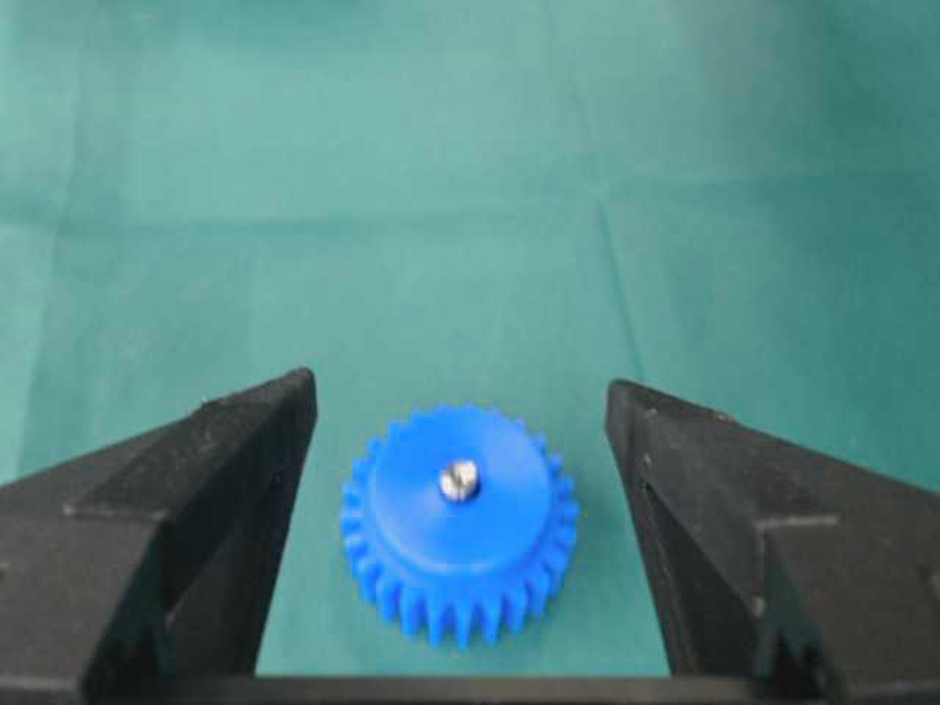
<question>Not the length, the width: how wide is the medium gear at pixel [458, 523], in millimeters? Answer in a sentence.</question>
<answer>The real width of the medium gear at pixel [458, 523] is roughly 79 mm.</answer>
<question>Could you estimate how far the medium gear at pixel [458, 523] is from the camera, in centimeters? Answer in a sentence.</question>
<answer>From the viewpoint of this photo, the medium gear at pixel [458, 523] is 29.9 cm away.</answer>
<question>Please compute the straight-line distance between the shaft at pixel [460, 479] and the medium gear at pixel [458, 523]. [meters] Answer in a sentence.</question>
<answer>The straight-line distance between the shaft at pixel [460, 479] and the medium gear at pixel [458, 523] is 0.015 m.</answer>
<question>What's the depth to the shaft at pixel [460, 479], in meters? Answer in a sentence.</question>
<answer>The z-distance from the camera to the shaft at pixel [460, 479] is 0.306 m.</answer>
